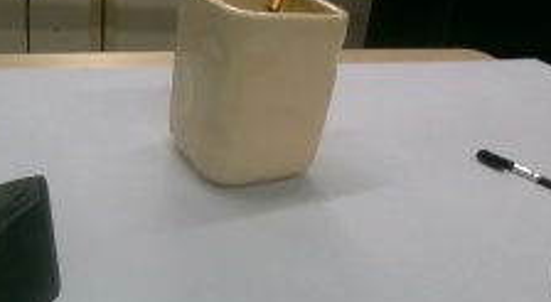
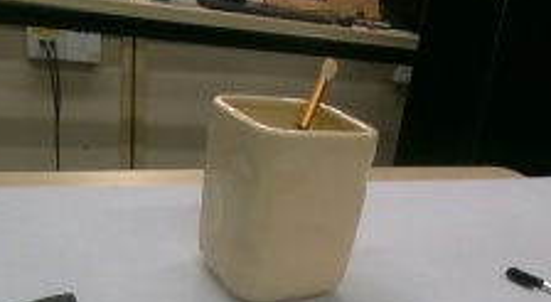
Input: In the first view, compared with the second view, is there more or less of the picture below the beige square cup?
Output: more
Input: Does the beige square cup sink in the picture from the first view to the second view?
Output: yes
